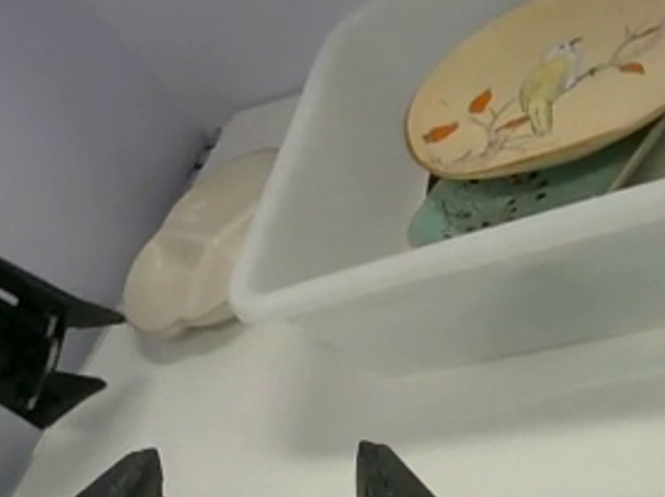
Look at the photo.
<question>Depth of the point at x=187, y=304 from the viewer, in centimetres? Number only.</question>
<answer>81.7</answer>
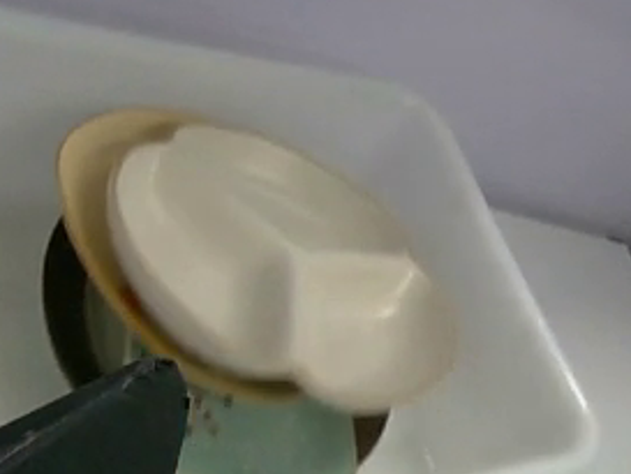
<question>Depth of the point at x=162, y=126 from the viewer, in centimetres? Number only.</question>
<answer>56.5</answer>
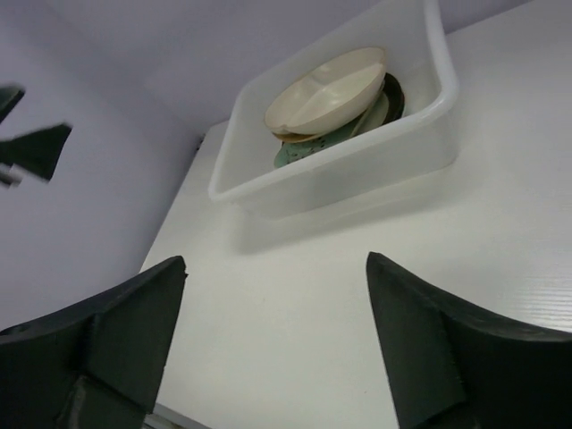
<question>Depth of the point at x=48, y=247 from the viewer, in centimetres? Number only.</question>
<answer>75.9</answer>
